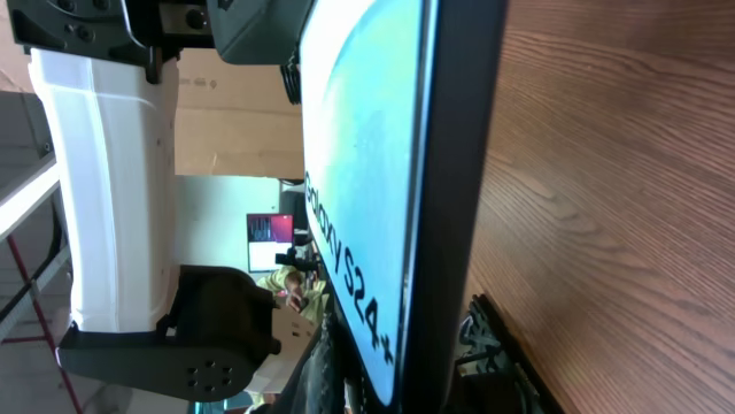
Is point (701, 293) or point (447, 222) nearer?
point (447, 222)

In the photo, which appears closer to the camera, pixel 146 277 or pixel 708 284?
pixel 146 277

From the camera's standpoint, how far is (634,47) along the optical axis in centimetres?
33.8

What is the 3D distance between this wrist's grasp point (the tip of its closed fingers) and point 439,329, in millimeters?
49

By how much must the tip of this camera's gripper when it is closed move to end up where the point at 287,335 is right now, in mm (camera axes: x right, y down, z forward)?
(-67, 79, 230)

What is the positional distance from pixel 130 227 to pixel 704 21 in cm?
43.6

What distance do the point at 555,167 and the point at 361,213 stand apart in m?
0.435

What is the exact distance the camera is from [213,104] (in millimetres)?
765

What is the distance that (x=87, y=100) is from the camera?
0.188 meters

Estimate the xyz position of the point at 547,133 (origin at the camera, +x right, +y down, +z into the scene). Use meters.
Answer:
(0.221, -0.086, 0.447)

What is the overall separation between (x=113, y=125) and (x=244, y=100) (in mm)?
609

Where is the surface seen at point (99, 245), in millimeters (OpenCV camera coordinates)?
(-162, 25, 226)

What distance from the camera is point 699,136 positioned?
28.5cm

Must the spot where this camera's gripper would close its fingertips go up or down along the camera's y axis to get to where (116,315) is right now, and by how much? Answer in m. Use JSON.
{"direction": "down", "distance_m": 0.040}

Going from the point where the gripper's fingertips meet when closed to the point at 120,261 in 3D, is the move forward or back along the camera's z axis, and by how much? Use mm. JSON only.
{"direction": "forward", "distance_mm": 140}

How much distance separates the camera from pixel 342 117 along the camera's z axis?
6.9 cm

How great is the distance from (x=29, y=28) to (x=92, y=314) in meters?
0.176

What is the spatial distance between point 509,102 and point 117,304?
50.2 centimetres

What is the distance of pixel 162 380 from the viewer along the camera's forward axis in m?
0.274

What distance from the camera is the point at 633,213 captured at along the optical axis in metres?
0.337

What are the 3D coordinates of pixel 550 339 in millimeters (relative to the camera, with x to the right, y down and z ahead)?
(220, 159, 436)

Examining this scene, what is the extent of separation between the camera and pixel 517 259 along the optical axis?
1.632ft

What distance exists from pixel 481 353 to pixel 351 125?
513 mm

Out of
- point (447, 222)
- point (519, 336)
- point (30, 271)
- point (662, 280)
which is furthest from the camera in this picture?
point (30, 271)

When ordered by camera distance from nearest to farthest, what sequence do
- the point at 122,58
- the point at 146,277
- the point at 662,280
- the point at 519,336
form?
the point at 122,58 < the point at 146,277 < the point at 662,280 < the point at 519,336

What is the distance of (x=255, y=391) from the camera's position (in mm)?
305

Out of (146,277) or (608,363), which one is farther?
(608,363)
